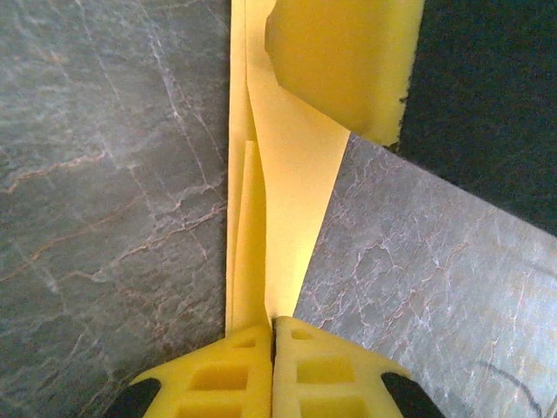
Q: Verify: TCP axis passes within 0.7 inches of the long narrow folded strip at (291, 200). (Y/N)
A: N.
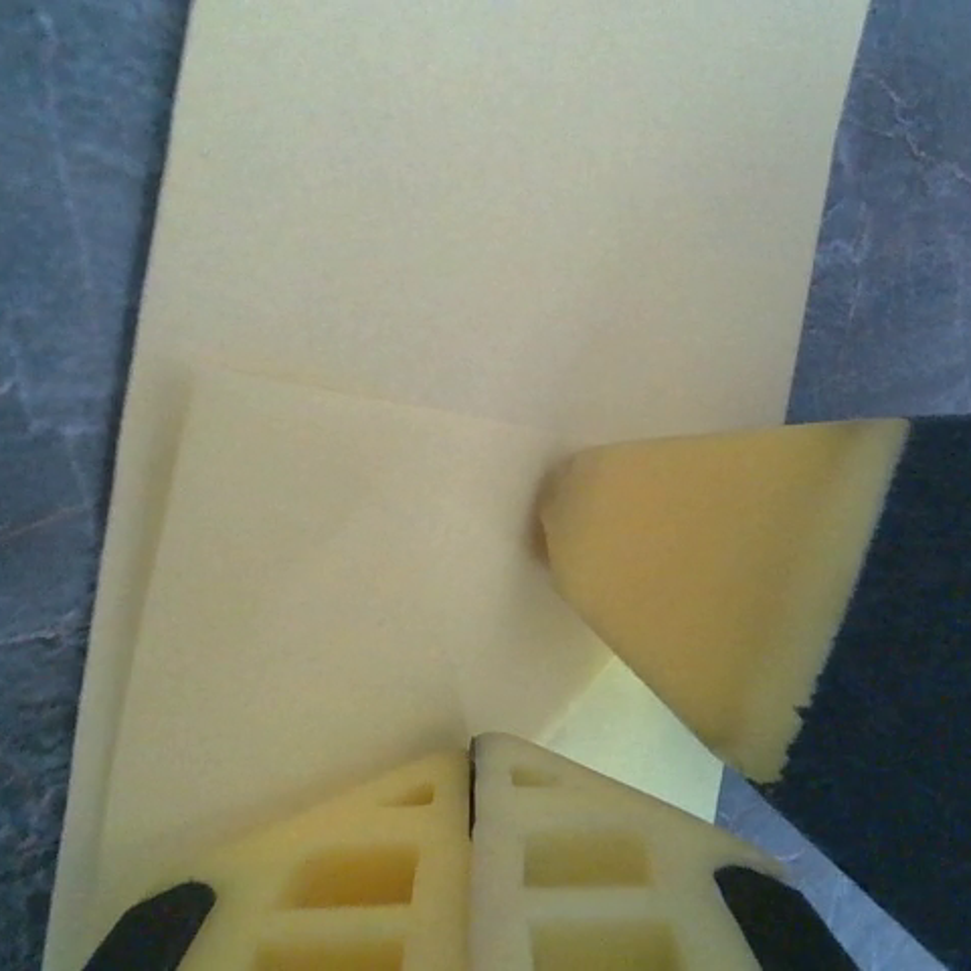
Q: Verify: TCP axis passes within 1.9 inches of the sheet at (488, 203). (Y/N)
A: N.
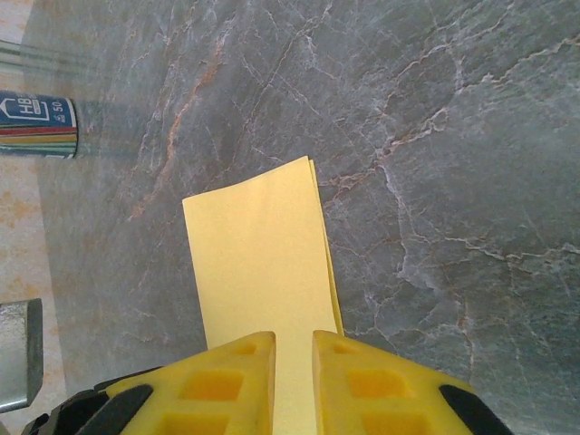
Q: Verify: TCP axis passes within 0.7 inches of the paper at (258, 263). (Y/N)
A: N.
